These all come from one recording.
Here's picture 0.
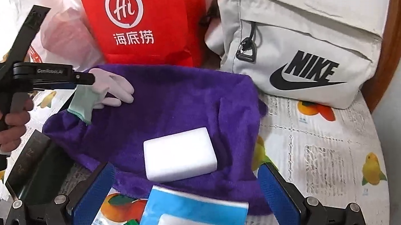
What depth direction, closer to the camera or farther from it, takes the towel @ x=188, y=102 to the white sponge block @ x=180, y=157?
Closer
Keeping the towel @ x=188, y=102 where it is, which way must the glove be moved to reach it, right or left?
Right
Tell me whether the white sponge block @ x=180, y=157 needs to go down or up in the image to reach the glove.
Up
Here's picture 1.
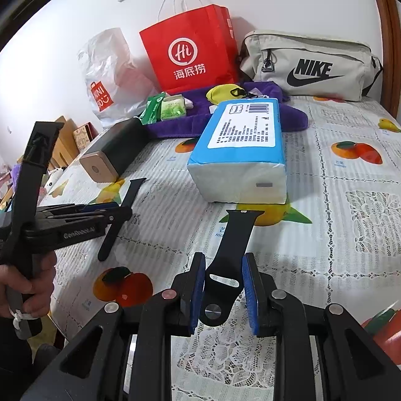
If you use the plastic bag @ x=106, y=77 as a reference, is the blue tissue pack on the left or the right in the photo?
Right
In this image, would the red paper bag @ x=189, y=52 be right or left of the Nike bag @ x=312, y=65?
Left
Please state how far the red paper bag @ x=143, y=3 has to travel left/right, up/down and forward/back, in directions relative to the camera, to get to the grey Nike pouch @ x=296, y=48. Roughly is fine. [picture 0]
233 mm right; 86 mm down; 33 mm back
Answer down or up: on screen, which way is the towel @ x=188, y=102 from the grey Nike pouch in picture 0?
Down
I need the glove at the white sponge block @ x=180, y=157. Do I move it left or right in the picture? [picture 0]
Right
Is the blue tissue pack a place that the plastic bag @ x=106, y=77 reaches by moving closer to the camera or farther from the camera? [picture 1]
Closer
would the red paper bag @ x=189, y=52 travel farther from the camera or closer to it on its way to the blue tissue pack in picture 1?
Closer
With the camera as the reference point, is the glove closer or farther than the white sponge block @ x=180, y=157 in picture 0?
Farther
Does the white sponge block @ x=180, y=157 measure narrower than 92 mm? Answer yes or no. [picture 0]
Yes
